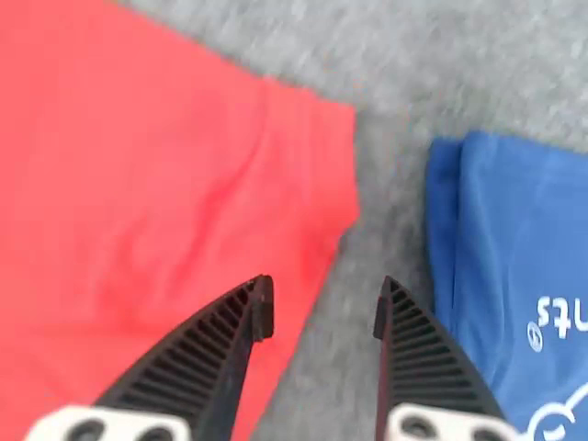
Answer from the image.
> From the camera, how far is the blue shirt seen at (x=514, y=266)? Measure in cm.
21.3 cm
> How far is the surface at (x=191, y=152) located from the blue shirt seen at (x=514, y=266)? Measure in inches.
6.8 in
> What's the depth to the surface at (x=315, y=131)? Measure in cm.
21.4 cm
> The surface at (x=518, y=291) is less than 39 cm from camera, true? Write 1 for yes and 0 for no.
1
